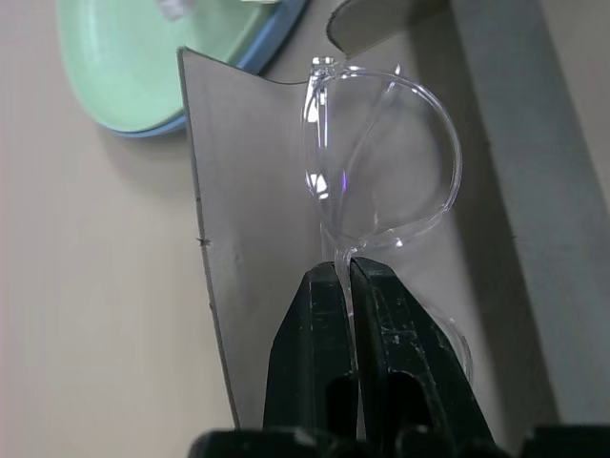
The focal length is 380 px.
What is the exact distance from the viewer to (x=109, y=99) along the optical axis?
0.694 feet

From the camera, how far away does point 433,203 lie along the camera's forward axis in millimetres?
117

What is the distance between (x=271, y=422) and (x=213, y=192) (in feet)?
0.237

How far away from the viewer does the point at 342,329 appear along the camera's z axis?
0.069 m

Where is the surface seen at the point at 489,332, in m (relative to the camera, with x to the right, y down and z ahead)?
(0.055, 0.030, 0.112)

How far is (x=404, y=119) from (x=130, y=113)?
6.10 inches

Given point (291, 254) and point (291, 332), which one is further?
point (291, 254)

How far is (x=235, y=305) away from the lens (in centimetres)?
10.8

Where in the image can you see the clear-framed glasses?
[381,161]

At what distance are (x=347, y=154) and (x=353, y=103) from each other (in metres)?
0.017

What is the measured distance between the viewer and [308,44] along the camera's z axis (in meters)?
0.152

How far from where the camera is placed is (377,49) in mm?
134

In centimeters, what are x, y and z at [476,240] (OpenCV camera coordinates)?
(5.3, 0.3, 11.6)

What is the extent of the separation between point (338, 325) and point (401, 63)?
99 millimetres

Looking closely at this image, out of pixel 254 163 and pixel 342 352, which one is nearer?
pixel 342 352

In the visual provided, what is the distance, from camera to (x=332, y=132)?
129 millimetres

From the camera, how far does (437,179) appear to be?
117 mm

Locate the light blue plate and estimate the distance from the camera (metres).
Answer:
(269,48), 0.156 metres

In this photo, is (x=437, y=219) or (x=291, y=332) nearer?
(x=291, y=332)
